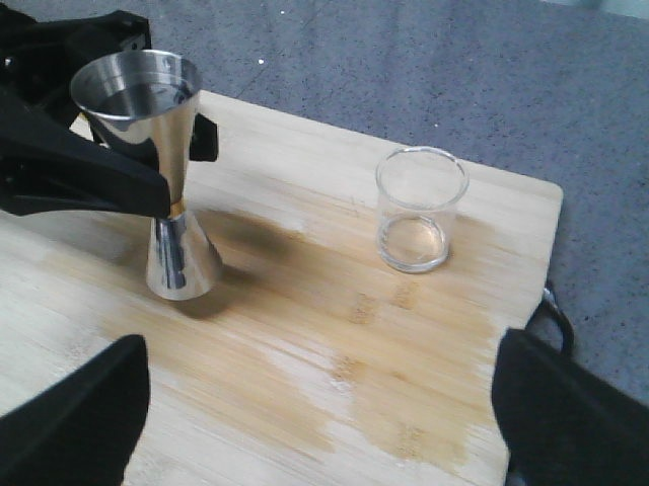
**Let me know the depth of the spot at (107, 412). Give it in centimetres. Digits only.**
9.2

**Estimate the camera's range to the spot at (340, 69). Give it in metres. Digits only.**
0.472

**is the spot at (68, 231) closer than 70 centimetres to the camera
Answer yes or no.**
yes

